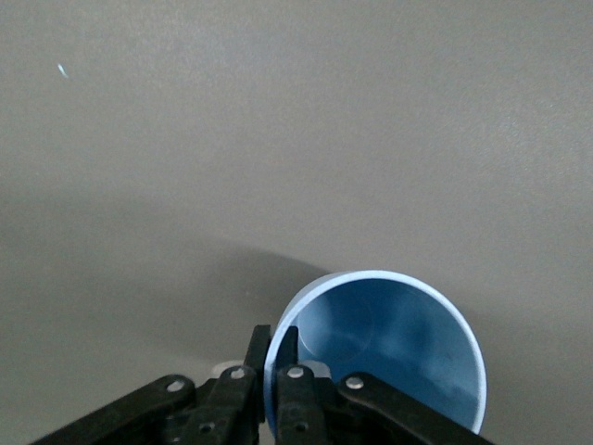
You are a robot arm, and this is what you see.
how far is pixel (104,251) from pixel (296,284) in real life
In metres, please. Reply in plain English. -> 0.124 m
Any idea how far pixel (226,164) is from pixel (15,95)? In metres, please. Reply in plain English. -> Straight line: 0.133 m.
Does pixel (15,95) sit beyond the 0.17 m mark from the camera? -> Yes.
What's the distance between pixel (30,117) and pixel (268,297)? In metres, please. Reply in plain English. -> roughly 0.182 m
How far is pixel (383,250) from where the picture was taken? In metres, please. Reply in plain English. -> It's 0.222 m away.
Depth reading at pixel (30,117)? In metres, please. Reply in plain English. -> About 0.215 m from the camera.
